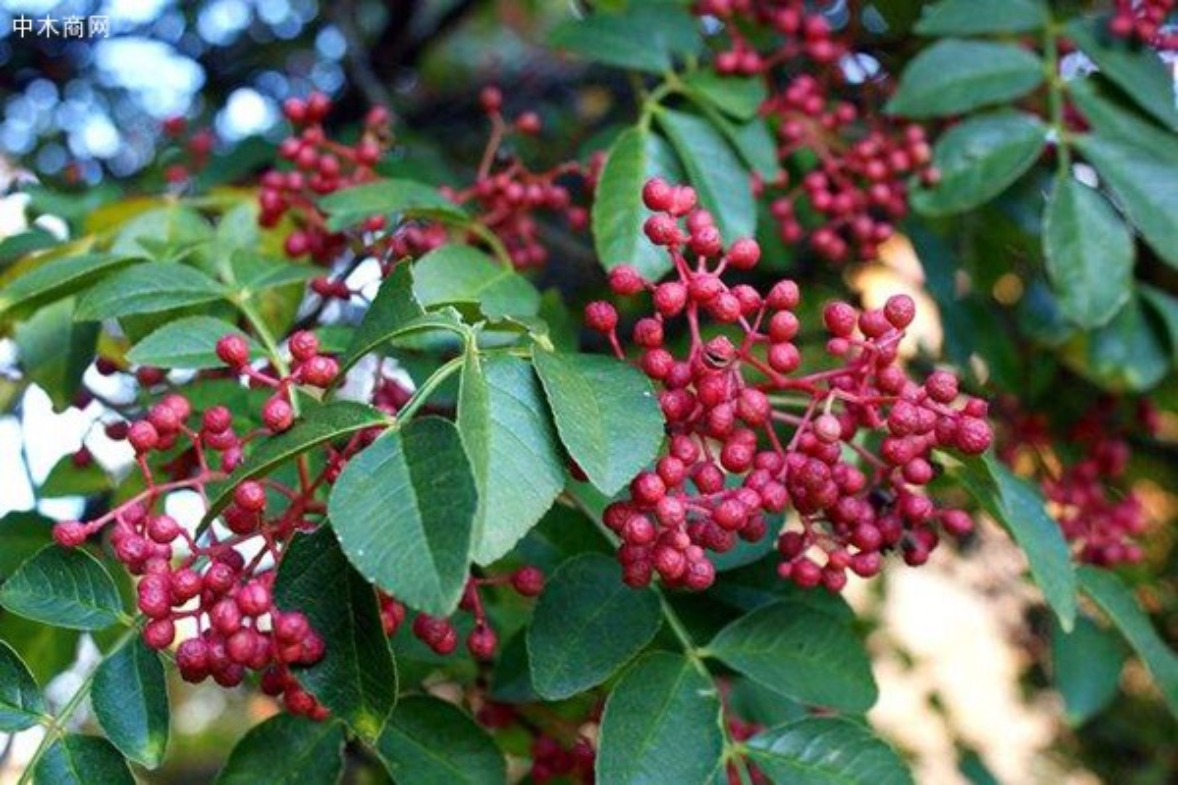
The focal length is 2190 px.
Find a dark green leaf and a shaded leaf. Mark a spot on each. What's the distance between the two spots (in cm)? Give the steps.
Dark green leaf: at (340, 632), depth: about 35.3 cm
Shaded leaf: at (409, 515), depth: about 32.7 cm
Gap in the image plane: about 2.4 cm
Depth gap = 35.3 - 32.7 = 2.6 cm
Straight-line distance = sqrt(gap in the image plane^2 + depth gap^2) = sqrt(2.4^2 + 2.6^2) = 3.5 cm
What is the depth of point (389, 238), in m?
0.48
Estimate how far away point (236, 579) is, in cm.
35.9
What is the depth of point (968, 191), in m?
0.52
